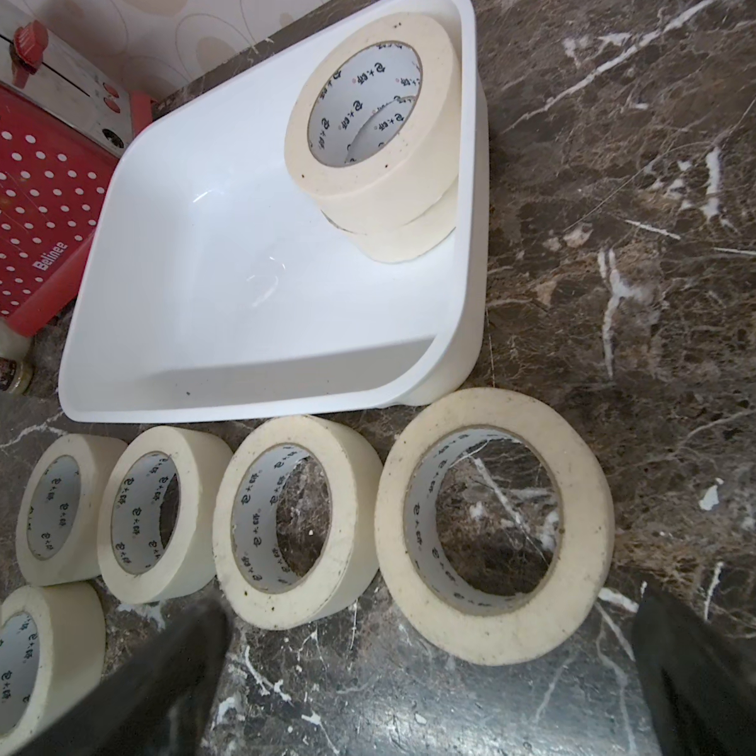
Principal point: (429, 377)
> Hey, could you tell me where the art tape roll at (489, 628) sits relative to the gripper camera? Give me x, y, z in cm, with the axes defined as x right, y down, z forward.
(2.4, 10.4, 18.6)
